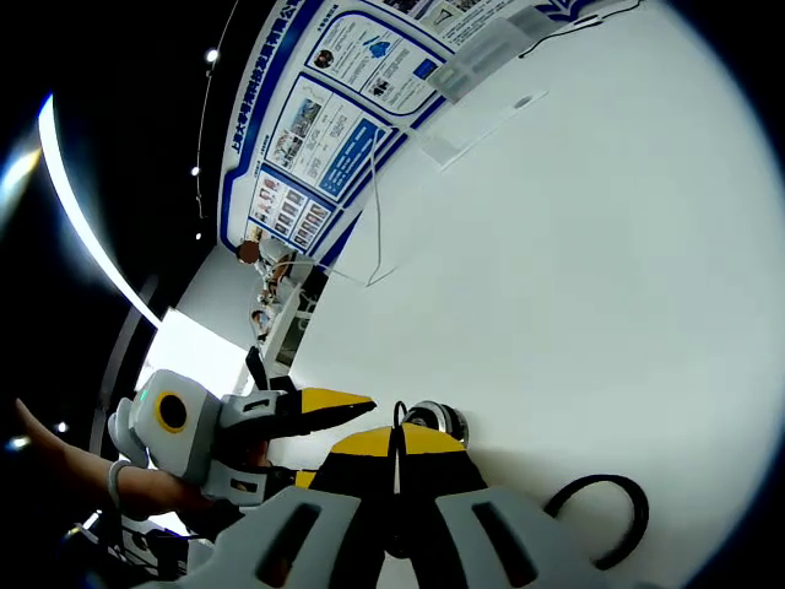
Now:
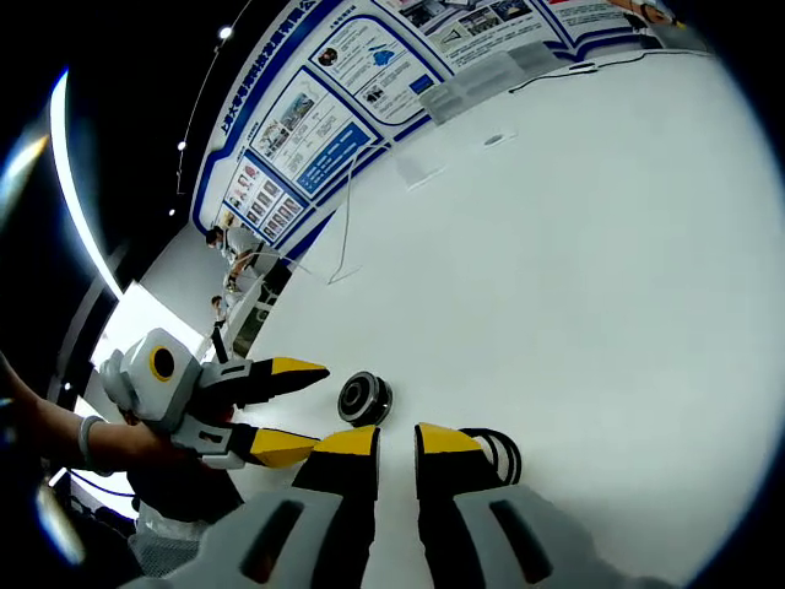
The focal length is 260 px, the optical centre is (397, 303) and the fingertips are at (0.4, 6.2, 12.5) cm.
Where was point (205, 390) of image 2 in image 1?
[228, 430]
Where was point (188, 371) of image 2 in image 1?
[204, 413]
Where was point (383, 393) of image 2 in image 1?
[457, 427]
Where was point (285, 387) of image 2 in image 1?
[321, 422]
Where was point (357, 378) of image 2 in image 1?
[418, 410]
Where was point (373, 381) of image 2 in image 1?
[441, 412]
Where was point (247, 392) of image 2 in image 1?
[276, 430]
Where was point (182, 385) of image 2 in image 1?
[200, 431]
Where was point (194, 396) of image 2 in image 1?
[217, 438]
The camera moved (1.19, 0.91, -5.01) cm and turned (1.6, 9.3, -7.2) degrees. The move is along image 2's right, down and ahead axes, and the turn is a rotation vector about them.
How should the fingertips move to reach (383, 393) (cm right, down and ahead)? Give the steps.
In image 1: (457, 427)
Lens distortion: too large to triangulate
Estimated depth ≈ 17.5 cm
Right of the camera ≈ -1.0 cm
Down from the camera ≈ 6.3 cm
From the fingertips = (right, down, depth) - fingertips = (-1.0, 6.3, 17.5) - (0.4, 6.2, 12.5) = (-1.4, 0.1, 5.0) cm
Between the fingers? no
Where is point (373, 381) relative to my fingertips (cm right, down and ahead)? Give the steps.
In image 1: (441, 412)
Lens distortion: too large to triangulate
Estimated depth ≈ 17.8 cm
Right of the camera ≈ -1.7 cm
Down from the camera ≈ 5.5 cm
From the fingertips = (right, down, depth) - fingertips = (-1.7, 5.5, 17.8) - (0.4, 6.2, 12.5) = (-2.1, -0.7, 5.3) cm
Between the fingers? no
